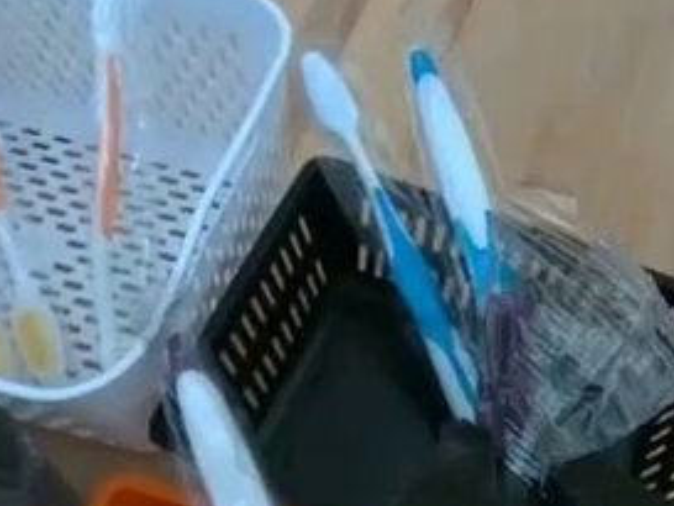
Query: Check whether the distance from the camera to point column 196, row 245 is below 12 centimeters. Write 1 for yes and 0 for no.
Result: 0
Query: Distance of point column 270, row 452 from camera < 16 centimeters? Write 1 for yes and 0 for no.
Result: 0
Query: Assess if point column 307, row 225 is at a larger distance from the camera than point column 65, row 408. Write 1 for yes and 0 for no.
Result: 1
Query: Tell me how far it is between point column 58, row 104 and point column 270, row 346.
Result: 15.0 centimeters.
Query: Based on this photo, what's the distance between point column 196, row 245 and point column 406, row 354?
Result: 10.4 centimeters.
Query: Looking at this photo, what's the depth of point column 270, row 346?
Result: 26.9 centimeters.
Query: Let me know the depth of point column 406, row 354.
Result: 29.6 centimeters.
Query: What distance separates point column 58, row 104 from the camera?
Result: 34.5 centimeters.
